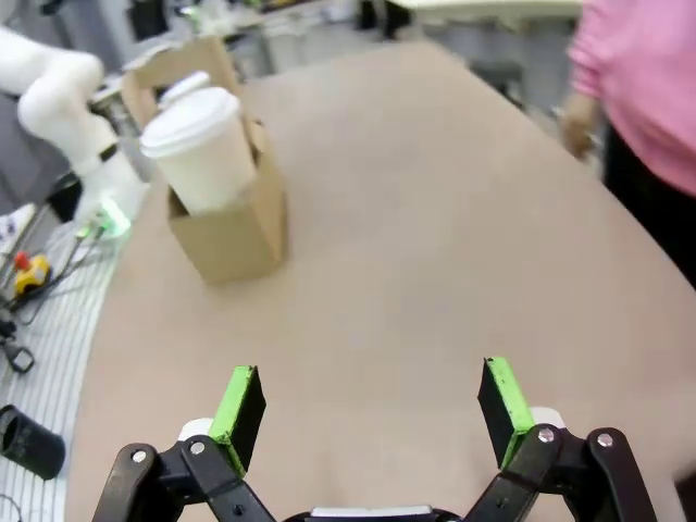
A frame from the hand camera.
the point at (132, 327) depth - 0.383 metres
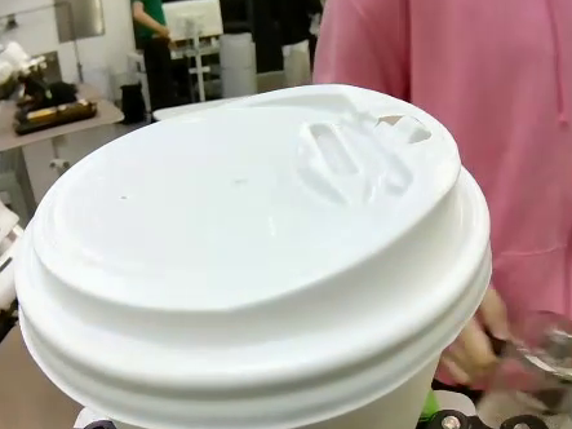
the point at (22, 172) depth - 1.939 metres
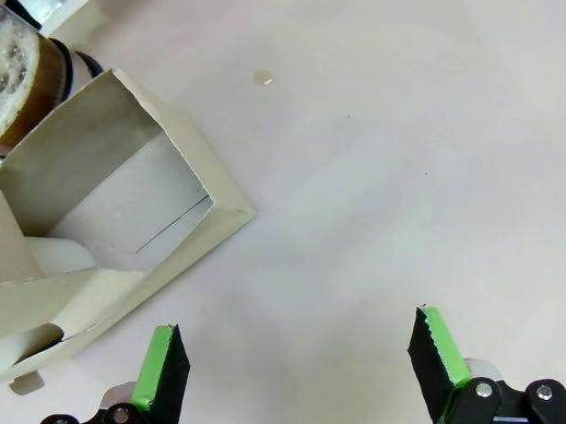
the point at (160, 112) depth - 0.181 metres
